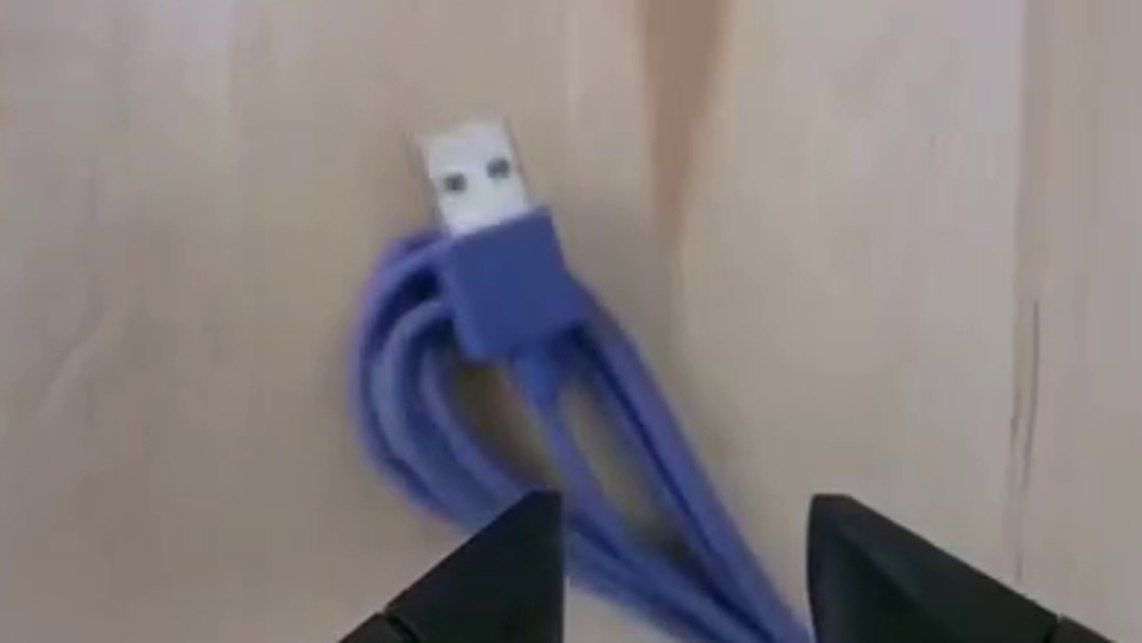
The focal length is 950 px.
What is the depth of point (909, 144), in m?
0.16
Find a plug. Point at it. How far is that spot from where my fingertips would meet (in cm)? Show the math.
Where the fingertips would meet: pixel (688, 551), depth ≈ 11.0 cm
Plug: pixel (483, 214), depth ≈ 11.6 cm
Forward = object depth − fingertip depth = 11.6 − 11.0 = 0.6 cm
Right of the fingertips ≈ -2.4 cm
Down from the fingertips ≈ -4.0 cm
Distance = √(forward² + right² + down²) = √(0.6² + (-2.4)² + (-4.0)²) = 4.7 cm
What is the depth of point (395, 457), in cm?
12.3
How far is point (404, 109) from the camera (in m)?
0.12
